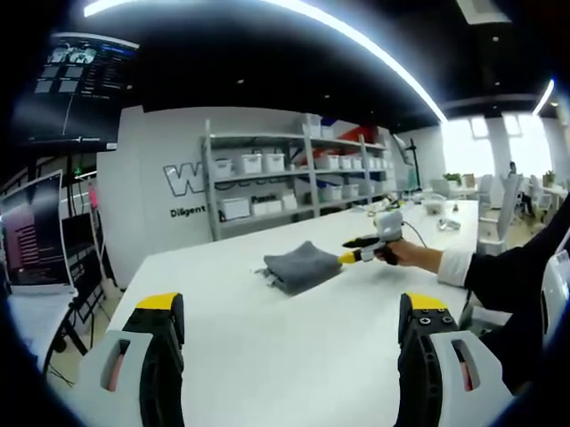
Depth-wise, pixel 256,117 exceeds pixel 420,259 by 262.4 centimetres.
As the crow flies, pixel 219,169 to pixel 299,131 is 158.2 centimetres.
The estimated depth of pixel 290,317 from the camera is 35.0 centimetres.
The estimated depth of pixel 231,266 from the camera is 68.1 centimetres.
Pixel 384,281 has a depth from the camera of 41.7 centimetres.
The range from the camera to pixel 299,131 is 305.5 centimetres.
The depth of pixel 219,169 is 227.5 centimetres.
